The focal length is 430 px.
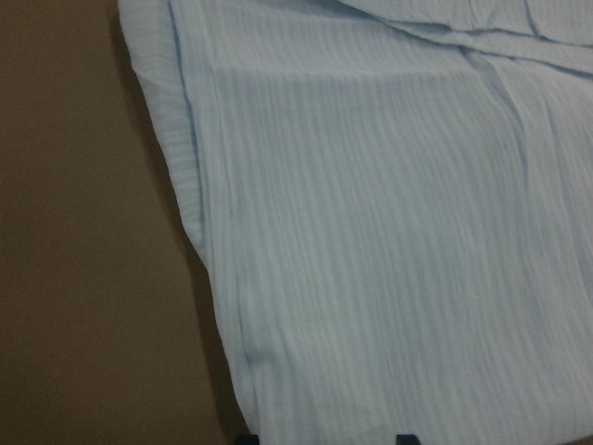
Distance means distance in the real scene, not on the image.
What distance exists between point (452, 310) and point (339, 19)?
0.156 m

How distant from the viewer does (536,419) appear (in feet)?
0.590

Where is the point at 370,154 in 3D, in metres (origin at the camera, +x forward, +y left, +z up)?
(0.203, -0.034, 0.033)

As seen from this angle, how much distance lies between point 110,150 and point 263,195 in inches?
2.65

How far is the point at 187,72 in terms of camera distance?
0.642 feet

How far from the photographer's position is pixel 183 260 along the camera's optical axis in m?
0.175

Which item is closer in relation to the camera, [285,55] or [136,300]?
[136,300]

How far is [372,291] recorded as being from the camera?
18.3 centimetres

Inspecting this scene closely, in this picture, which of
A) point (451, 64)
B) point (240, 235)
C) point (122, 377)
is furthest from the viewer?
point (451, 64)

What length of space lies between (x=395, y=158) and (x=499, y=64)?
9.4 cm

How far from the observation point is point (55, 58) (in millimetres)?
190

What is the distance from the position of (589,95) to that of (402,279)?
169 millimetres

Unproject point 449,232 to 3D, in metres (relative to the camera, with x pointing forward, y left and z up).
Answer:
(0.197, -0.070, -0.003)

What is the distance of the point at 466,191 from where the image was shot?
20.7 cm

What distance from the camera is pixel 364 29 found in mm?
227

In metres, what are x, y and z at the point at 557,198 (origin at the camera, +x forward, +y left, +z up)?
(0.218, -0.132, 0.013)

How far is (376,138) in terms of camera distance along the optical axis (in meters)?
0.207

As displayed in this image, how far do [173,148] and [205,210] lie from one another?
31mm

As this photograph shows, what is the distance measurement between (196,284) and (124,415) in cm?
5.3

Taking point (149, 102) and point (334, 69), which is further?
point (334, 69)

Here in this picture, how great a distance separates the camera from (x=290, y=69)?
0.210 m

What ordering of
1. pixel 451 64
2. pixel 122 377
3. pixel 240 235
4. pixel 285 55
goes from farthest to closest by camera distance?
pixel 451 64 → pixel 285 55 → pixel 240 235 → pixel 122 377
